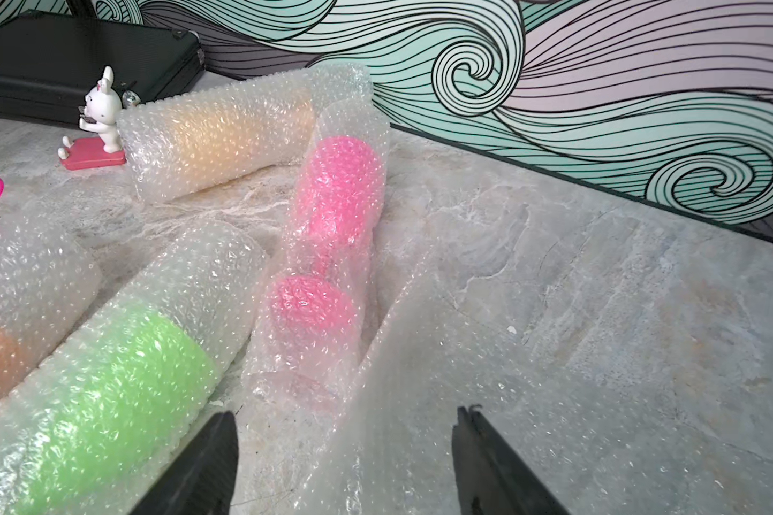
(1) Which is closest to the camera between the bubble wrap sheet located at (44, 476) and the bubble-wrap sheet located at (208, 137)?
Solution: The bubble wrap sheet.
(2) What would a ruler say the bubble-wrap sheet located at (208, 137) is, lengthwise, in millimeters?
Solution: 307 millimeters.
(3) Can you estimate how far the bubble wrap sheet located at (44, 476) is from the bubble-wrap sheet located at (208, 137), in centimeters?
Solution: 30.0 centimeters.
